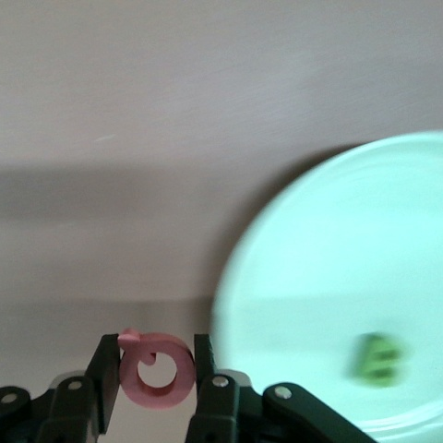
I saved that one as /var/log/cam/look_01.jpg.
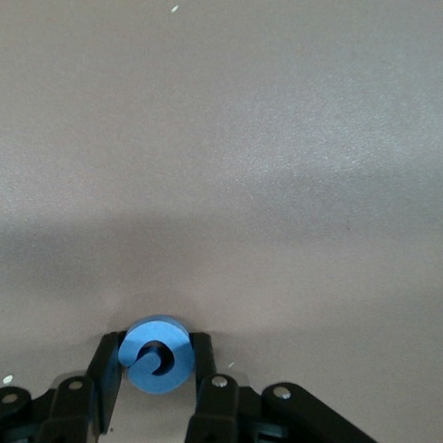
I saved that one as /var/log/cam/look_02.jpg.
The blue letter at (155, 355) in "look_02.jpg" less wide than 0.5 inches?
No.
